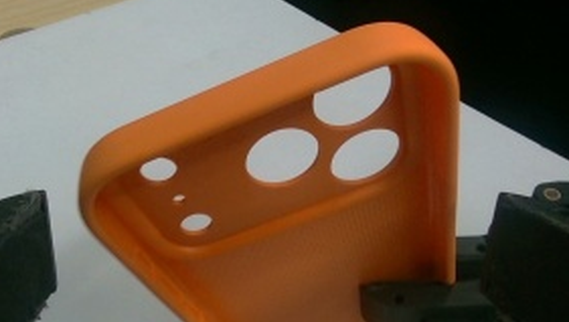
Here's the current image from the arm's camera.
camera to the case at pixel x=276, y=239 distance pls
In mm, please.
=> Roughly 116 mm.
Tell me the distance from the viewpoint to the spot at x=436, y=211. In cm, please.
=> Roughly 11.9 cm.
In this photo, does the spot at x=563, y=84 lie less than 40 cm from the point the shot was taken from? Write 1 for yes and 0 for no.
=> 0
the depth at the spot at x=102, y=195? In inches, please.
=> Roughly 3.5 in.
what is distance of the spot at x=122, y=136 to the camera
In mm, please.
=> Roughly 84 mm.
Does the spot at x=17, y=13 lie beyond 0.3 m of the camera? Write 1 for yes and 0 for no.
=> 1
